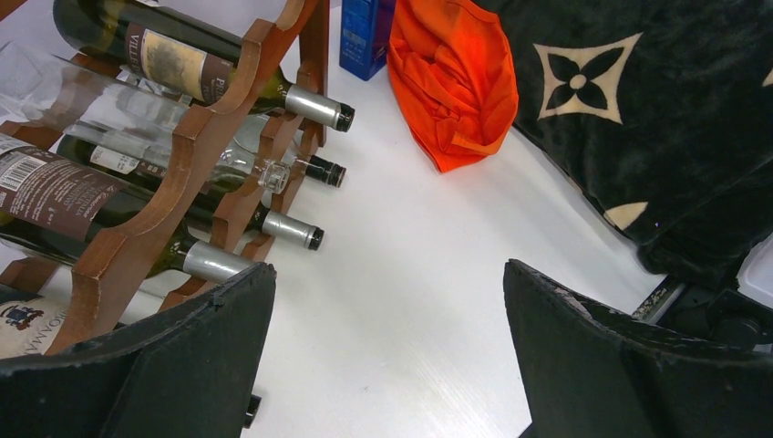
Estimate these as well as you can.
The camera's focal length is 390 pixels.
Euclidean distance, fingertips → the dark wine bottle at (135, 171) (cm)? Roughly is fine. 34
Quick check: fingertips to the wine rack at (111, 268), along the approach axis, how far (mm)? 31
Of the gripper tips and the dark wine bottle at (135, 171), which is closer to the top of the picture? the dark wine bottle at (135, 171)
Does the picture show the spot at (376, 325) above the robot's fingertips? no
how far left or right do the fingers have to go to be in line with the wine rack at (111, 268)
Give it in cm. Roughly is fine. 15 to the left
